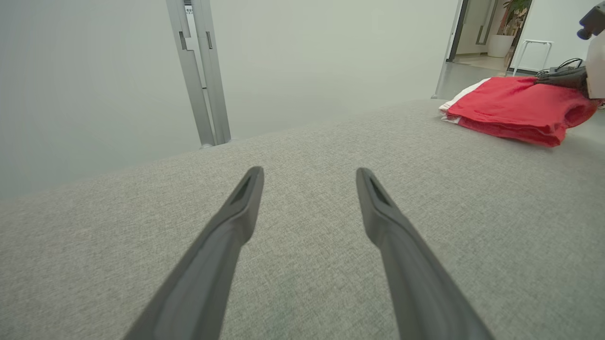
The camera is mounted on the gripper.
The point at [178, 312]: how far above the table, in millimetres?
It's 77 mm up.
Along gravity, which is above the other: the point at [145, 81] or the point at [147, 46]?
The point at [147, 46] is higher.
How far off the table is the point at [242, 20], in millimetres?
Its height is 150 mm.
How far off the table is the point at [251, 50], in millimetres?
Its height is 85 mm.
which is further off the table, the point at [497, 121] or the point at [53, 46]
The point at [53, 46] is higher.
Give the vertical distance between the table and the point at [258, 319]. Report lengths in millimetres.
It's 0 mm up.
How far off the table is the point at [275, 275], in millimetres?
It's 0 mm up.
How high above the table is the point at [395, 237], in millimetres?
It's 75 mm up.
